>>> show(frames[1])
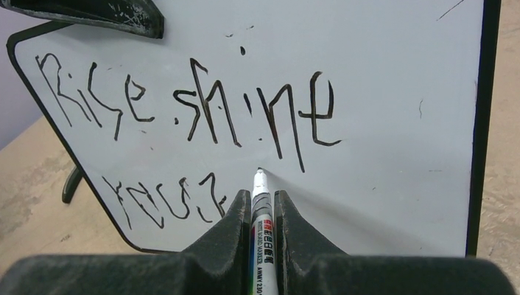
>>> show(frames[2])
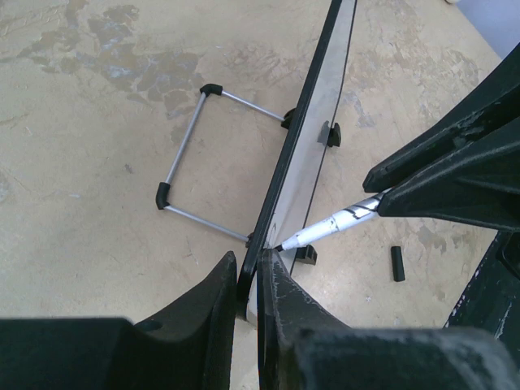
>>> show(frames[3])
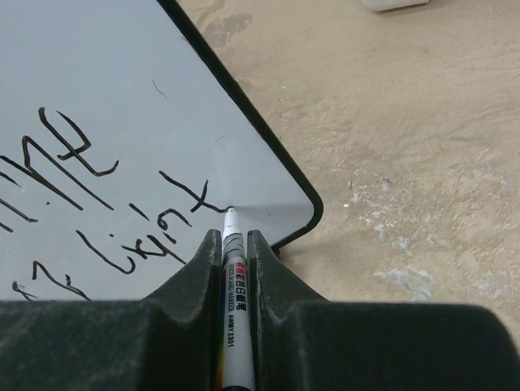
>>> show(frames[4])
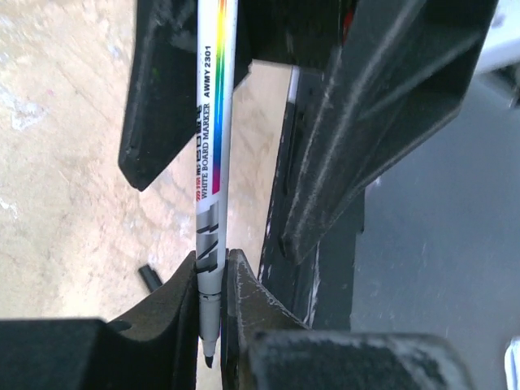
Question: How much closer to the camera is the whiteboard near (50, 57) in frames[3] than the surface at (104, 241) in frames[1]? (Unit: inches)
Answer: 9.1 inches.

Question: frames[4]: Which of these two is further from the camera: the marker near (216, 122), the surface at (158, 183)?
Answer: The surface at (158, 183).

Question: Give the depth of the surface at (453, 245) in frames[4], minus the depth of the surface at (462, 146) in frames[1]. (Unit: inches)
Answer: 13.2 inches.

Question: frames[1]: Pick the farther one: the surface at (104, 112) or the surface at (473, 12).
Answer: The surface at (104, 112).

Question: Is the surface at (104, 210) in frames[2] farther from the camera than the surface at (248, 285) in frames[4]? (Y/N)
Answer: Y.

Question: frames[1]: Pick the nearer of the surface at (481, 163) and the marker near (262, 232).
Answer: The marker near (262, 232).

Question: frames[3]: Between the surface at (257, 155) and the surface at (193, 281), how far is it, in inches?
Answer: 3.6 inches.

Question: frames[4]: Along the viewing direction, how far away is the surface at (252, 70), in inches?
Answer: 17.1 inches.

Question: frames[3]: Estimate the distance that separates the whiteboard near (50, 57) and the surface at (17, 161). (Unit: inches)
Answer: 2.2 inches.

